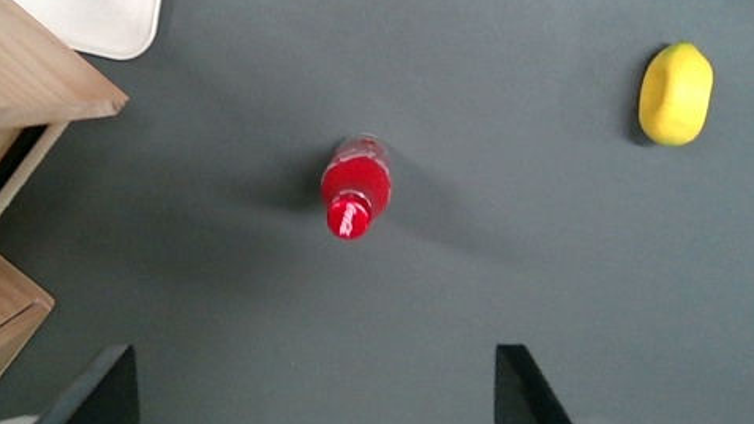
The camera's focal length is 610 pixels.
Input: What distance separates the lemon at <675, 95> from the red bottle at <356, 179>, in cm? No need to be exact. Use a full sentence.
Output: The direct distance between the lemon at <675, 95> and the red bottle at <356, 179> works out to 28 centimetres.
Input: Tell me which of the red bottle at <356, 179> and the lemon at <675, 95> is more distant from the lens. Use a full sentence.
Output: Of the two, the red bottle at <356, 179> and the lemon at <675, 95>, the farther is the lemon.
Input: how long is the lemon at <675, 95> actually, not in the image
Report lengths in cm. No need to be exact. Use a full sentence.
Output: Based on the photo, the length of the lemon at <675, 95> is estimated at 9 centimetres.
